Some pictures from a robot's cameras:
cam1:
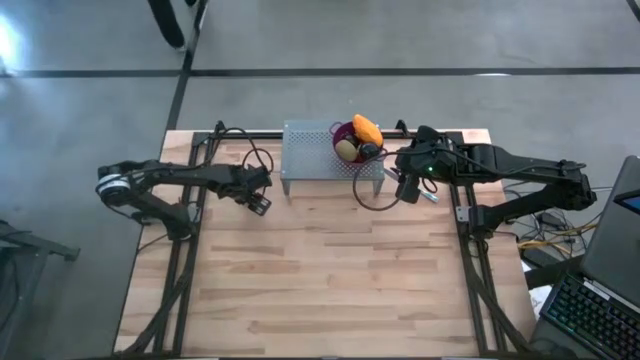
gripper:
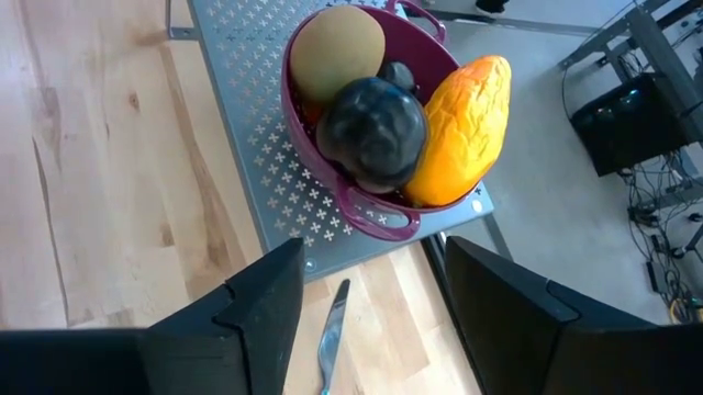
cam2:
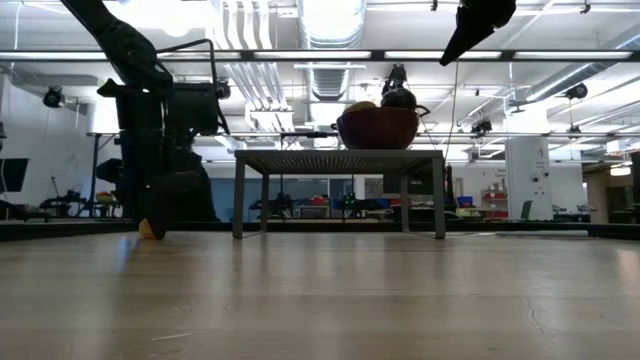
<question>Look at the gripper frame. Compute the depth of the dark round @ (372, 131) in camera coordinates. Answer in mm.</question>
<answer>163 mm</answer>
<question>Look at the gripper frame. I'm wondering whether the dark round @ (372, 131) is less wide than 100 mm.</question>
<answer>Yes</answer>
